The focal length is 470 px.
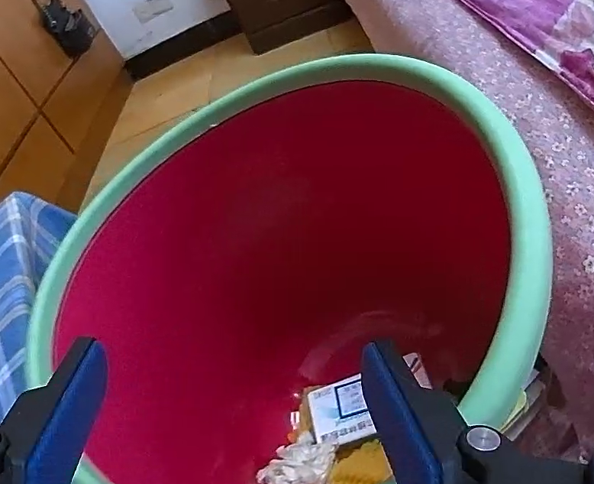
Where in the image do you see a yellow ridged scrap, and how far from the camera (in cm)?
[360,472], 28.7 cm

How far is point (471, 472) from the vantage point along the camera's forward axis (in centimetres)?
7.2

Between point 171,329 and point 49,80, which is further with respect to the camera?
point 49,80

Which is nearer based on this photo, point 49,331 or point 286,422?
point 49,331

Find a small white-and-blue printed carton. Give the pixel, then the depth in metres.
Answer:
[337, 407], 0.326 metres

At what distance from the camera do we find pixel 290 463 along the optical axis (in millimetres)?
297

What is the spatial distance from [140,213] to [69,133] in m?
1.460

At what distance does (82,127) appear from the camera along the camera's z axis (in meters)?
1.600

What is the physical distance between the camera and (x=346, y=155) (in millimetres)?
279

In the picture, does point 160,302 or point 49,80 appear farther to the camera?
point 49,80

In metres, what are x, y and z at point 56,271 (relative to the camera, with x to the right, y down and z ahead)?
(-0.131, 0.017, 0.235)

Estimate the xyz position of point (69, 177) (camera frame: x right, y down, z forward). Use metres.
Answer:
(-0.766, -0.215, 1.455)

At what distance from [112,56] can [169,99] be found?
45.8 cm

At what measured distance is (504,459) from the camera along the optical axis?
7.1 cm

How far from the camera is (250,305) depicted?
35.5 centimetres

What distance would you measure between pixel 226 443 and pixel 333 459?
0.077 m

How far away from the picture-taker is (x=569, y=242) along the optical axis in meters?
0.287

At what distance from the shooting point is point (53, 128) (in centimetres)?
142.0

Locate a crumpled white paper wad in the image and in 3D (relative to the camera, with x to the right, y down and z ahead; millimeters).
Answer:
(299, 475), at (5, 156, 290)

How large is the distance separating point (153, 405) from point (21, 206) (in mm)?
272
